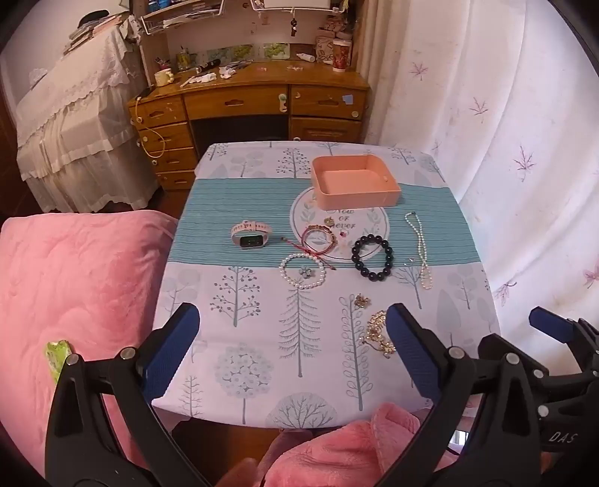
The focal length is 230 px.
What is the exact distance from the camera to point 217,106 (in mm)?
868

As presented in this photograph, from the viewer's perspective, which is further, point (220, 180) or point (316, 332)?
point (220, 180)

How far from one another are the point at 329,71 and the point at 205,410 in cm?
127.8

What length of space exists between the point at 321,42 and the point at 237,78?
58.5 centimetres

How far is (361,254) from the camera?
398 mm

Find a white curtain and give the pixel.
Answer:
(505, 131)

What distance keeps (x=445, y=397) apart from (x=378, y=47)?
3.453ft

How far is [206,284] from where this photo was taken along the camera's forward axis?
1.183ft

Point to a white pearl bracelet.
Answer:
(302, 270)

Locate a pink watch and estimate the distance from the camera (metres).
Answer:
(251, 235), 0.383 metres

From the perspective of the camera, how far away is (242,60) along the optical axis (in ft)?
3.453

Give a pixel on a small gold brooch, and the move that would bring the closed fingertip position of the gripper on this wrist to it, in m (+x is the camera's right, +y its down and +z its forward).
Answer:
(362, 300), offset (0.109, 0.067, 0.213)

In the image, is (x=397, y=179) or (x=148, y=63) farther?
(x=148, y=63)

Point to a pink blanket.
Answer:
(75, 281)

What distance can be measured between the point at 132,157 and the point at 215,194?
1.011m

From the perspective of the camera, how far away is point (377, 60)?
0.695 m

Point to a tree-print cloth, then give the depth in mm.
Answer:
[262,330], 322 mm

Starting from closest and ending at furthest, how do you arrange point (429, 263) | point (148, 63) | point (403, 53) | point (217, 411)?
point (217, 411), point (429, 263), point (403, 53), point (148, 63)

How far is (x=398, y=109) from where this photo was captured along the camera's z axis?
0.602 m

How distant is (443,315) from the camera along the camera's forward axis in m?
0.327

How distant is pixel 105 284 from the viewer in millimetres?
467

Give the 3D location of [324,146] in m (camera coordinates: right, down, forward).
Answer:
(0.084, -0.242, 0.589)

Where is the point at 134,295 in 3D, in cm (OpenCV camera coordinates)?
(-42.2, 15.8, 49.2)
